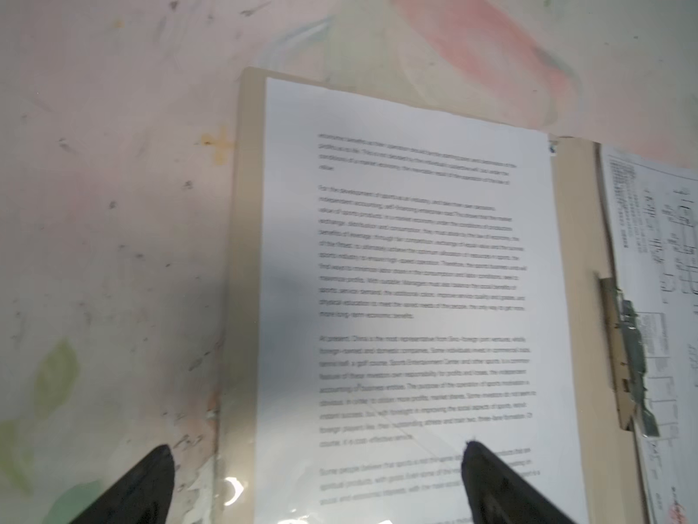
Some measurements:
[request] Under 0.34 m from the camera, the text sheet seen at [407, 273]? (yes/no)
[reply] Yes.
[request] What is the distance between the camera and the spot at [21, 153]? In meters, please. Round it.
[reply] Roughly 0.13 m from the viewpoint.
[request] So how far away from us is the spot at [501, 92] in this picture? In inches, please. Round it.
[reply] About 10 in.
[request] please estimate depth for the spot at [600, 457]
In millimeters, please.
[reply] About 213 mm.
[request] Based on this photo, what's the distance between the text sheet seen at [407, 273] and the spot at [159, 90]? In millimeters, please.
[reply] Roughly 171 mm in a straight line.
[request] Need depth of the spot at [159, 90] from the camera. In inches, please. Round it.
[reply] It's about 6 in away.
